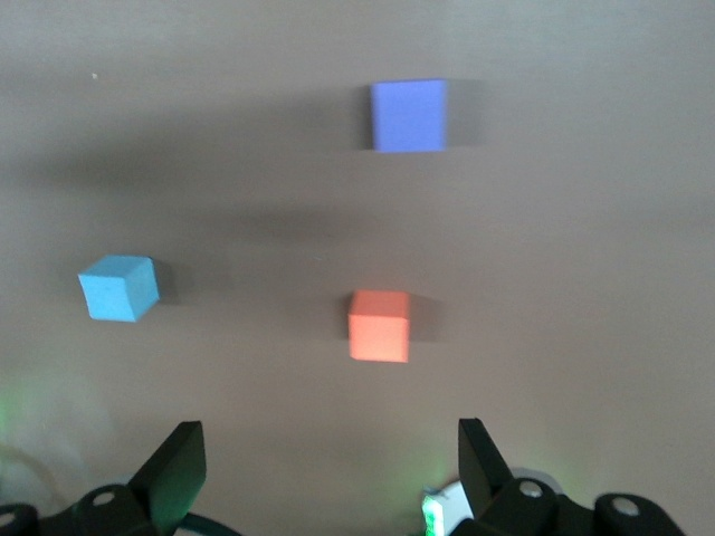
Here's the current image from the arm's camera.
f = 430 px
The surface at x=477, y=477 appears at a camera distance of 0.126m.
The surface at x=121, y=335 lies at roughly 0.631m from the camera.
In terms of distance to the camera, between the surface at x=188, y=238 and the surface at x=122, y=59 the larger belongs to the surface at x=188, y=238.
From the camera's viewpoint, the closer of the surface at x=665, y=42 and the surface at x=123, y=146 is the surface at x=665, y=42.
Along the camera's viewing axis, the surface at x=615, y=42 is 0.386m out.
